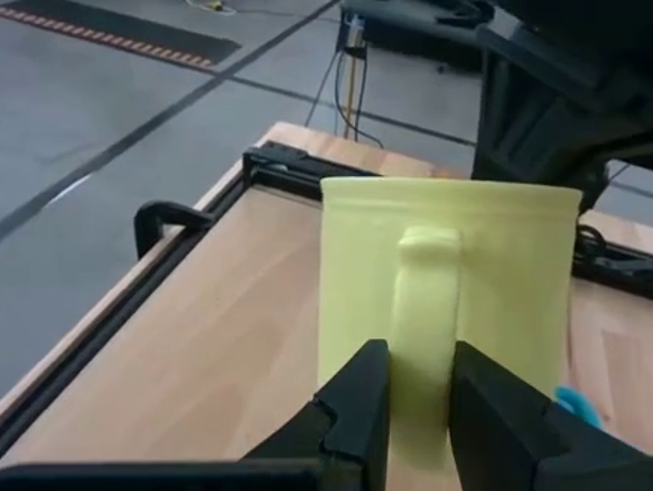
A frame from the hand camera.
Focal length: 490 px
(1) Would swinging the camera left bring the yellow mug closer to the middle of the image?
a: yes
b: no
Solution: b
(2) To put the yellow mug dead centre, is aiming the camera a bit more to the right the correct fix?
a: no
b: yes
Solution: b
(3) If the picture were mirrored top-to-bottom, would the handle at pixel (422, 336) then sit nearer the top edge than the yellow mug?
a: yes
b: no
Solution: a
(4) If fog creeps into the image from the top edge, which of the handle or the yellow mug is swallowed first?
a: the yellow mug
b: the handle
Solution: a
